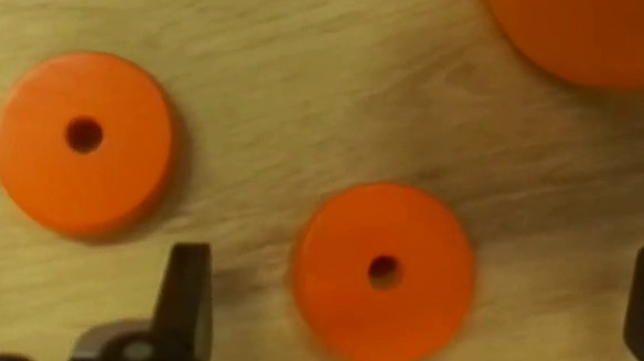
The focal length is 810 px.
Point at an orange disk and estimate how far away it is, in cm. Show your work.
Location: (385, 263)
Opposite edges: (292, 268), (474, 281)
Apparent size = √((474 - 292)² + (281 - 268)²) = 182 px
Physical size ≈ 3.7 cm
Depth = focal length · physical size / apparent size = 810 · 3.7 / 182 = 16.5 cm
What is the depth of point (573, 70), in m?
0.166
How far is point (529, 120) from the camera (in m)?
0.178
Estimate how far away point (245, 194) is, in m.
0.172
